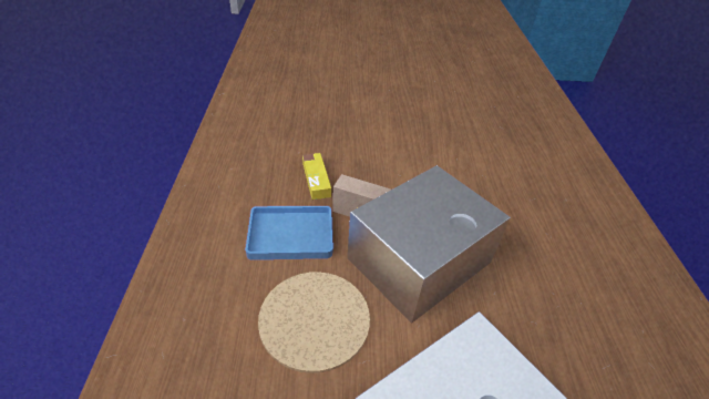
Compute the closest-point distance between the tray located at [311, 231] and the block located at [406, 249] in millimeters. 15
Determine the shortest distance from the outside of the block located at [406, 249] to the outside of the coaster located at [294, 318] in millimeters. 17
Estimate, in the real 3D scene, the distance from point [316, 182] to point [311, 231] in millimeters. 64
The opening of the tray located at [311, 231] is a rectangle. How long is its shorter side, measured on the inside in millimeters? 61
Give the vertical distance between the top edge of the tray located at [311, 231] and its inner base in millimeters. 8
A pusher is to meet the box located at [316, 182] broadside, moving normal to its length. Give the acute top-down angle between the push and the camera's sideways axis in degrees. 17
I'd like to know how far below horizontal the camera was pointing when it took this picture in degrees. 44
